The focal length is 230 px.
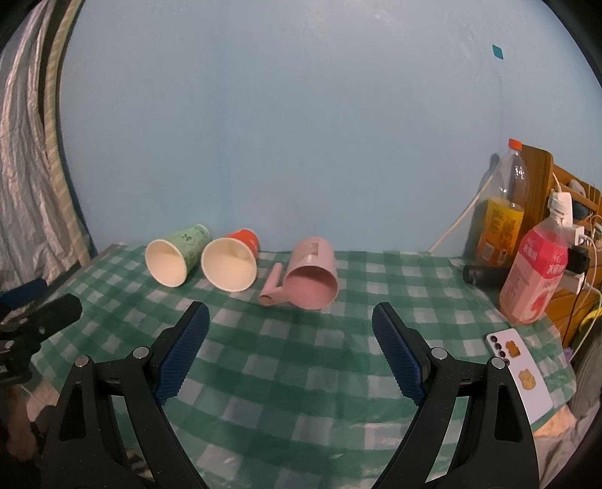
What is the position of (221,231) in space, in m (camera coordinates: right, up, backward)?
(-0.148, 0.028, -0.470)

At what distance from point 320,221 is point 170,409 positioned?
386mm

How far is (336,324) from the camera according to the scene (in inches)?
11.49

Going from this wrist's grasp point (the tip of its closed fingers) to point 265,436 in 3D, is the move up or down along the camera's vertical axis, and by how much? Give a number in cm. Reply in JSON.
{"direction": "down", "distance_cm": 14.1}

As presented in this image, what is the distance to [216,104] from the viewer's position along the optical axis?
350 millimetres

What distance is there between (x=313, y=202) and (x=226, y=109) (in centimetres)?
23.8

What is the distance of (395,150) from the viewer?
35.3 centimetres

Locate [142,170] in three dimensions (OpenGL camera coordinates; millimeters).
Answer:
(-339, 168, -425)

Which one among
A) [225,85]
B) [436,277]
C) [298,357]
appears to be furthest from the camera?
[436,277]

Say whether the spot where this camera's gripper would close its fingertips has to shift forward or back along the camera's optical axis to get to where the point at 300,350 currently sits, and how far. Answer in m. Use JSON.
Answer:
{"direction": "forward", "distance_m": 0.127}

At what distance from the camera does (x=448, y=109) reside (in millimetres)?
295

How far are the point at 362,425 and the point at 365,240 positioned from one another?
13.35 inches

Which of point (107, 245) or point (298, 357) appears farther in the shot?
point (107, 245)

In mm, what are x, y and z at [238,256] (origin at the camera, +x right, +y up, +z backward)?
(-87, -19, -368)

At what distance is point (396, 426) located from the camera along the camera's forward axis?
0.156 metres

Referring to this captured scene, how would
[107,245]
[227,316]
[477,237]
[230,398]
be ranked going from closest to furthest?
[230,398] < [227,316] < [477,237] < [107,245]

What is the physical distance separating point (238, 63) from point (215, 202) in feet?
0.908

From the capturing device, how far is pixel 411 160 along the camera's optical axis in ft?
1.167

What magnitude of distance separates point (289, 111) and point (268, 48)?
13.0cm

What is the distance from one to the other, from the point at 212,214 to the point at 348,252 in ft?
0.939

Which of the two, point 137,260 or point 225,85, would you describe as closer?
point 225,85

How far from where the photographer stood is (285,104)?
34.2 centimetres

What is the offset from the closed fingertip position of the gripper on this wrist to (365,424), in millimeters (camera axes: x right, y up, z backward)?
(69, -135, -35)

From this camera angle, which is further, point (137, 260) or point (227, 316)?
point (137, 260)

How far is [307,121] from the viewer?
35.3 centimetres

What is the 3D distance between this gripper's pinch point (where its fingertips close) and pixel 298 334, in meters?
0.170

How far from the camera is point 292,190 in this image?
41.4 cm
